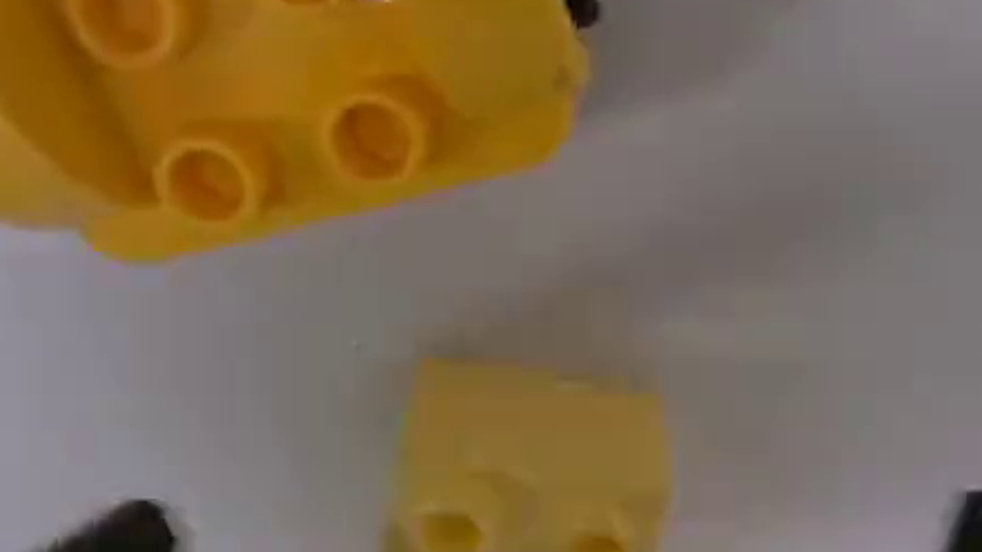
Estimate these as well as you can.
The lateral shift required before the jaws line up with the yellow brick at (524,515) is 0.5 cm left.
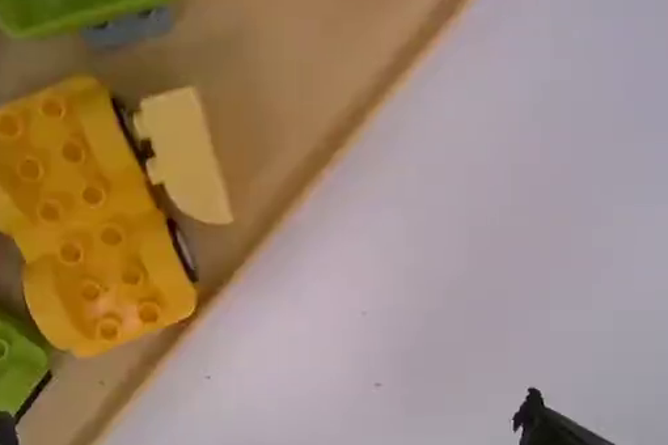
The lateral shift required before the jaws line up with the pale yellow block at (184,156) is 2.9 cm left.
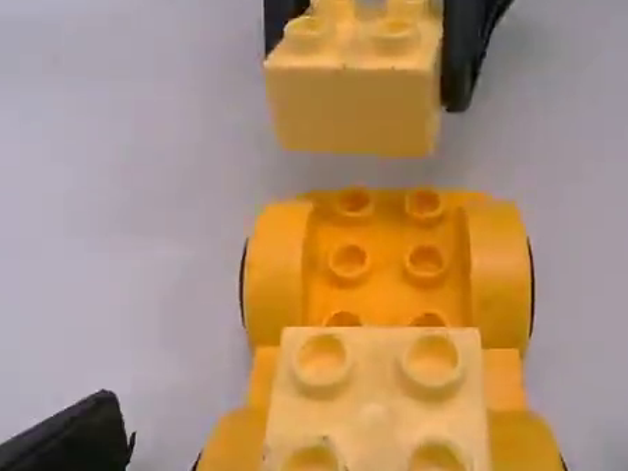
The lateral shift required before the jaws line up with the paler yellow two-by-two stud block at (376,440) is 0.2 cm left.
